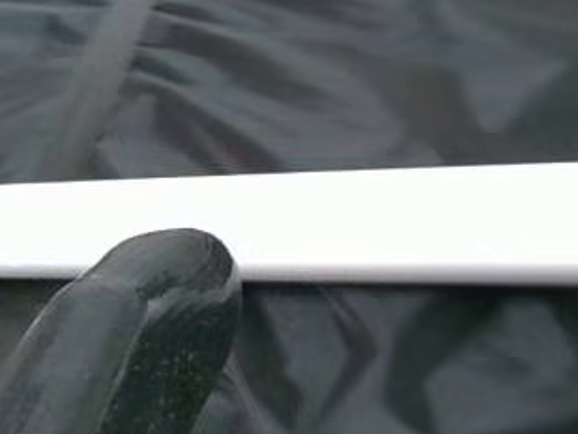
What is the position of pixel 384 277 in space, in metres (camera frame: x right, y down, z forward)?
(0.019, 0.012, 0.152)

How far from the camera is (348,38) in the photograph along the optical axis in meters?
0.269

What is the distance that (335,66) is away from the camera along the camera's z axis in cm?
24.4

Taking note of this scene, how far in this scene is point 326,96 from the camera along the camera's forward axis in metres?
0.222

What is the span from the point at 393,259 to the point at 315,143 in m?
0.056

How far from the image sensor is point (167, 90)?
0.752ft

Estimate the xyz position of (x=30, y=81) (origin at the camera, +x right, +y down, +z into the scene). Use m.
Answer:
(-0.079, -0.042, 0.243)

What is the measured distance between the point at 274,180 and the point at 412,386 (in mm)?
52

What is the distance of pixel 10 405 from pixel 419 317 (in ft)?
0.314

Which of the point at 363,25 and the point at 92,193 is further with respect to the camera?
the point at 363,25

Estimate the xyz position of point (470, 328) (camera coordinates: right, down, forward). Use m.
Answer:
(0.035, 0.022, 0.143)

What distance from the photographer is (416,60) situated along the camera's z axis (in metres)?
0.245

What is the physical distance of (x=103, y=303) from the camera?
2.90 inches

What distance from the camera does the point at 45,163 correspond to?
0.655 ft

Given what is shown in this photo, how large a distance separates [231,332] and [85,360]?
0.037 meters

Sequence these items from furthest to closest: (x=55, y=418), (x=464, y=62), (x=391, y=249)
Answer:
(x=464, y=62)
(x=391, y=249)
(x=55, y=418)

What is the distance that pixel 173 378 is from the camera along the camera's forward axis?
0.079 metres

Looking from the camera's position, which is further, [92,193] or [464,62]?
[464,62]

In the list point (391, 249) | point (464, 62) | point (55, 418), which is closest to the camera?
point (55, 418)

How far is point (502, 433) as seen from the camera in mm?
128

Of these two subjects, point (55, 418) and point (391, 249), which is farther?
point (391, 249)

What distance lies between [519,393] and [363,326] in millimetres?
32

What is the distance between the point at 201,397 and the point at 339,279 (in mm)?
67
